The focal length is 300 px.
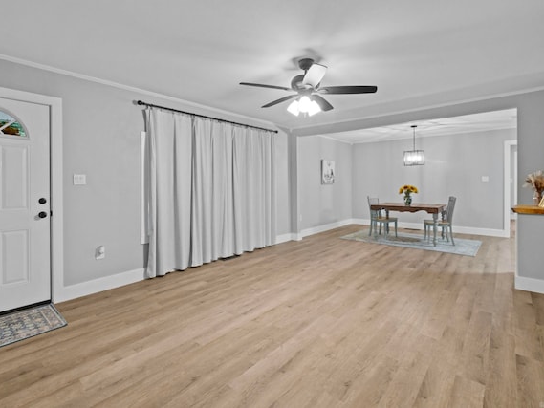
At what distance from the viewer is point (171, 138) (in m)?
4.12

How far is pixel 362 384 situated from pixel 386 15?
8.38ft

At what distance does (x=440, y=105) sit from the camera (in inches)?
178

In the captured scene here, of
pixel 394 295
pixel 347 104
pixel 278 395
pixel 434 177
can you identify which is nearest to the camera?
pixel 278 395

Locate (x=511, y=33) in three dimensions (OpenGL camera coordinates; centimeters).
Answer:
(199, 141, -256)

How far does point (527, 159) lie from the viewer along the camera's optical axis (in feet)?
12.5

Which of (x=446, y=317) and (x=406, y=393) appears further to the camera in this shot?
(x=446, y=317)

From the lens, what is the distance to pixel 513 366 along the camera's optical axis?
6.77ft

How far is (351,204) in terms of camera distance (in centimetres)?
917

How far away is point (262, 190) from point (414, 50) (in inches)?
134

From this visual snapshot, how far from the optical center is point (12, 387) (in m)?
1.82

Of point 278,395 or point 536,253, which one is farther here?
point 536,253

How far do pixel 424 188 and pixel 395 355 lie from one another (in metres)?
6.65

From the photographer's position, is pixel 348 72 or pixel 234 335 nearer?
pixel 234 335

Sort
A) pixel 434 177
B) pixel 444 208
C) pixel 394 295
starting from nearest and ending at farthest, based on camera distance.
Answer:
pixel 394 295, pixel 444 208, pixel 434 177

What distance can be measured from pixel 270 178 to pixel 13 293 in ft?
13.4

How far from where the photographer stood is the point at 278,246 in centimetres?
597

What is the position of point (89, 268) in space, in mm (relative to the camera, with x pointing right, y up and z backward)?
(-2115, -751, -3426)

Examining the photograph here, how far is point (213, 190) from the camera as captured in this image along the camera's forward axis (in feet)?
15.6

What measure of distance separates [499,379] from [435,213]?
177 inches

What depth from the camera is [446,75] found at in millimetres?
3522

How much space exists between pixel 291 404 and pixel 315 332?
0.87 meters

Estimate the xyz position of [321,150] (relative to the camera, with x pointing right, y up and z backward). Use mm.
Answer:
(1259, 1367, -7734)
